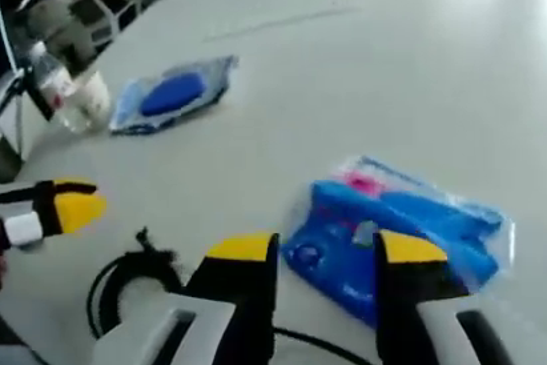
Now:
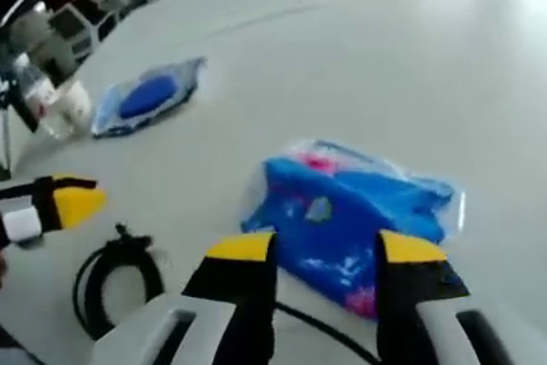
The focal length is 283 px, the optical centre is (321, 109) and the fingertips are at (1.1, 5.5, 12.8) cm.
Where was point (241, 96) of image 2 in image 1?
[275, 101]
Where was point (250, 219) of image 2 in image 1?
[290, 239]
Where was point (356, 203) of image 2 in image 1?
[407, 230]
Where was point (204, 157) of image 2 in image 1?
[235, 166]
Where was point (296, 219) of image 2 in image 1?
[342, 243]
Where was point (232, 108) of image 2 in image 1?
[265, 114]
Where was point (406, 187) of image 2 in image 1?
[452, 212]
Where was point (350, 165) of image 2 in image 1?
[397, 188]
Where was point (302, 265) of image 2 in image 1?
[346, 292]
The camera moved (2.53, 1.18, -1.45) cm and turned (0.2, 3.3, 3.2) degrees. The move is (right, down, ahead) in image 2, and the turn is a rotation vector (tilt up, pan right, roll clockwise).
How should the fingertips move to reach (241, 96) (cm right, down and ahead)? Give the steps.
In image 1: (275, 101)
Lens distortion: too large to triangulate
Estimated depth ≈ 33.3 cm
Right of the camera ≈ -9.7 cm
Down from the camera ≈ -1.6 cm
From the fingertips = (right, down, depth) − fingertips = (-9.7, -1.6, 33.3) − (1.1, 5.5, 12.8) = (-10.8, -7.1, 20.5) cm
Between the fingers? no
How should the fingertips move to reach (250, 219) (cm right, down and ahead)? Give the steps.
In image 1: (290, 239)
Lens distortion: too large to triangulate
Estimated depth ≈ 19.3 cm
Right of the camera ≈ -5.2 cm
Down from the camera ≈ 8.1 cm
From the fingertips = (right, down, depth) − fingertips = (-5.2, 8.1, 19.3) − (1.1, 5.5, 12.8) = (-6.3, 2.6, 6.5) cm
Between the fingers? no
